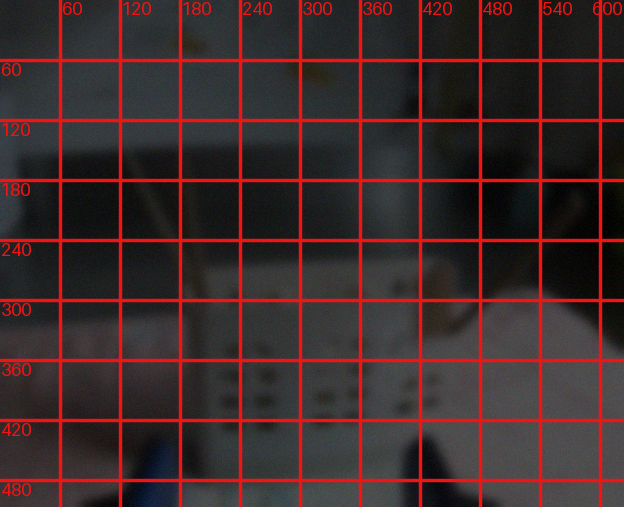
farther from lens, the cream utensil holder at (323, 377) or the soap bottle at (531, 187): The soap bottle
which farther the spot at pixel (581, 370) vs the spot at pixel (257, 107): The spot at pixel (257, 107)
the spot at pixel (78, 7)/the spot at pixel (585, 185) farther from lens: The spot at pixel (585, 185)
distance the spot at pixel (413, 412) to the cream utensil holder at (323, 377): 3.3 in
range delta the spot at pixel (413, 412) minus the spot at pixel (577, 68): -27.6 in
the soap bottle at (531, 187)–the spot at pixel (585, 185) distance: 5.1 in
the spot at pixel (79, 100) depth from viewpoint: 40.3 in
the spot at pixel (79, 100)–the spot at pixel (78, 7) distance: 7.3 in
